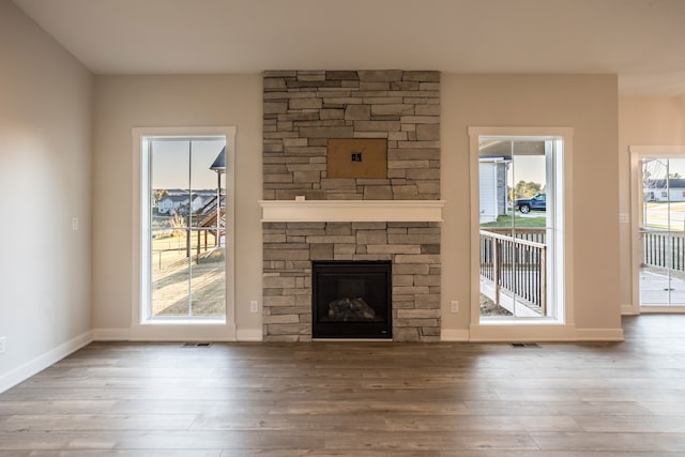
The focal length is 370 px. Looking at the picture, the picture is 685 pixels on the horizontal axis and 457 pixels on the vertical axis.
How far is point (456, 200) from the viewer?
12.2 ft

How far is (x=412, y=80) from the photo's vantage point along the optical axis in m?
3.67

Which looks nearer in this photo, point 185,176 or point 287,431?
point 287,431

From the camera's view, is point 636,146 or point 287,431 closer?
point 287,431

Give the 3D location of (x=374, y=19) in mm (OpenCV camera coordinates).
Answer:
(237, -1566, 2805)

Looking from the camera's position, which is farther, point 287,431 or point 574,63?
point 574,63

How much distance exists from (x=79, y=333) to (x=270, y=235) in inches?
78.1

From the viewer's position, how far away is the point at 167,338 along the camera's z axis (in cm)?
369

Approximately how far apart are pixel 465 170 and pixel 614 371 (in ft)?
6.83

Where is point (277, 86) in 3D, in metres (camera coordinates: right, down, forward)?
(-0.63, -1.40, 3.66)

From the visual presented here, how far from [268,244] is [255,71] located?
171cm

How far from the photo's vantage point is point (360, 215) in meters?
3.54

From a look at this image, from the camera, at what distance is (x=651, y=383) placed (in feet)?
8.89

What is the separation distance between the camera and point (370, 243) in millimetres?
3691

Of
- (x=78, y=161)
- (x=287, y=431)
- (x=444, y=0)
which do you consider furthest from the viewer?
(x=78, y=161)

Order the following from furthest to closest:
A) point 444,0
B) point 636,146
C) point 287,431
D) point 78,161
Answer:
point 636,146 > point 78,161 > point 444,0 > point 287,431

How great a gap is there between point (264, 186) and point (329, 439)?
7.76ft

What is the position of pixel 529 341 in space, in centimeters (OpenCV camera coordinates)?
(182, 111, 365)

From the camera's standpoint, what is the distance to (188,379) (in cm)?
280

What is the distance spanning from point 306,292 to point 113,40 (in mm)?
2737

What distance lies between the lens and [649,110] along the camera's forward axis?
4.63 m

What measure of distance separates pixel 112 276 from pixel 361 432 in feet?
9.71

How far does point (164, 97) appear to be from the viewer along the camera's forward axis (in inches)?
146
